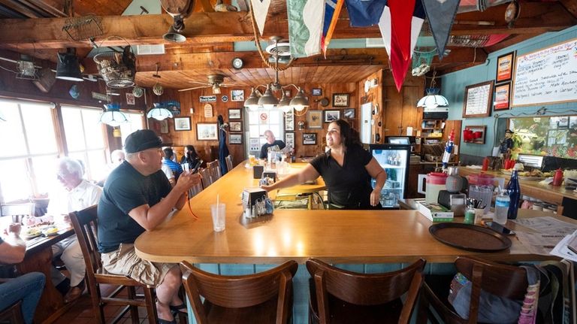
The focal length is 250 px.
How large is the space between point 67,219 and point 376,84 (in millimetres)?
4852

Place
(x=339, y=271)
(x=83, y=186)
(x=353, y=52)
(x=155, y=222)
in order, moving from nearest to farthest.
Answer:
(x=339, y=271) → (x=155, y=222) → (x=83, y=186) → (x=353, y=52)

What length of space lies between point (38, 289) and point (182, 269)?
1573mm

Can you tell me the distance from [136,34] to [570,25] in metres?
4.48

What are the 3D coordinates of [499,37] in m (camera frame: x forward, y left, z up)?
(3.18, -2.68, 1.59)

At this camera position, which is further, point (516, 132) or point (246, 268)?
point (516, 132)

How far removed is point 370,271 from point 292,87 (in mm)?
5671

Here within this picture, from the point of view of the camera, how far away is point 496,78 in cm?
380

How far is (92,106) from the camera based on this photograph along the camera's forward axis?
176 inches

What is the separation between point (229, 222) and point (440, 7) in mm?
1734

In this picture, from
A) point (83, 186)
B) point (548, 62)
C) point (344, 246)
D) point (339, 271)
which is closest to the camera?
point (339, 271)

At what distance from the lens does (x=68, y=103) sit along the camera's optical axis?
13.0ft

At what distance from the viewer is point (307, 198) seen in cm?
244

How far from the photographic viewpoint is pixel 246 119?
22.0ft

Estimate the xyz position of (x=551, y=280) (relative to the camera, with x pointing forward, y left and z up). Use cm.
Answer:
(99, -104, -47)

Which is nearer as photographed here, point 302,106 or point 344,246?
point 344,246

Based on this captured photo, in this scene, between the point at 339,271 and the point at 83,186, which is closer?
the point at 339,271

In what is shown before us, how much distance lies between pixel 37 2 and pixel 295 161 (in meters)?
3.97

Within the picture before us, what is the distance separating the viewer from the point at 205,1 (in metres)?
3.13

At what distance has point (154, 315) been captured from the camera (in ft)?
5.39

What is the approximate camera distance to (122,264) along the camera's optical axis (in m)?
1.62

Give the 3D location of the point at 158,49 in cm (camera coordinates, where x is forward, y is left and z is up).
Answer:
(428, 222, 192)

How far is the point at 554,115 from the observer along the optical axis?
2953 millimetres
